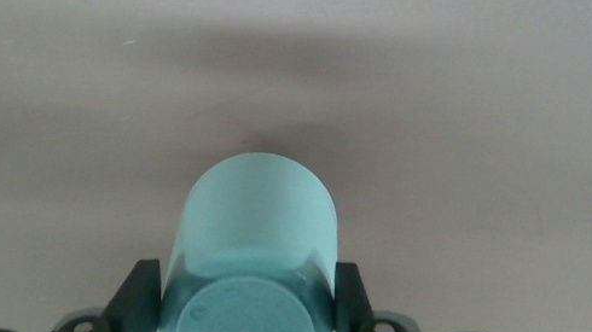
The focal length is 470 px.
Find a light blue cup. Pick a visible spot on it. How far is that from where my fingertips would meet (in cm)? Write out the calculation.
Where the fingertips would meet: pixel (250, 285), depth ≈ 16.4 cm
Light blue cup: pixel (247, 321), depth ≈ 13.6 cm
Forward = object depth - fingertip depth = 13.6 - 16.4 = -2.8 cm
Right of the fingertips ≈ 0.1 cm
Down from the fingertips ≈ 0.1 cm
Distance = sqrt(forward^2 + right^2 + down^2) = sqrt((-2.8)^2 + 0.1^2 + 0.1^2) = 2.8 cm
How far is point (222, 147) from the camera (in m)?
0.357
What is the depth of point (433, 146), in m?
0.359
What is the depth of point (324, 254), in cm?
15.5
